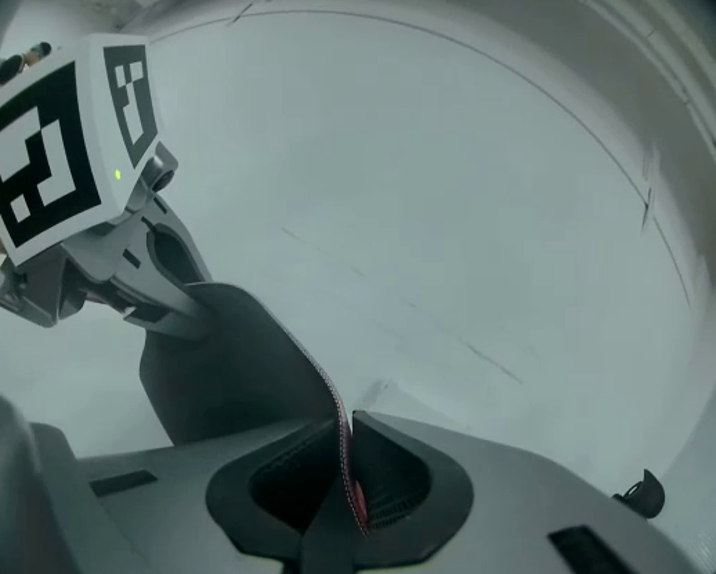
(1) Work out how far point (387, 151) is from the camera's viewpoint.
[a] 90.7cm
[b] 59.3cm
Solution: b
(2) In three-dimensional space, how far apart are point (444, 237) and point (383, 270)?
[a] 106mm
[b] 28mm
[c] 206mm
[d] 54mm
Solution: c
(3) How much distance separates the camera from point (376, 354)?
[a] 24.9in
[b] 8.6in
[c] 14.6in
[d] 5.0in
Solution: a
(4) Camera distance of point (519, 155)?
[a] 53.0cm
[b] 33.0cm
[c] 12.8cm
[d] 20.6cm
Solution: a
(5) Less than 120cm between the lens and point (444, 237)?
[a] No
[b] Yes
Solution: b
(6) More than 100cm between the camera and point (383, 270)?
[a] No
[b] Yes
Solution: a
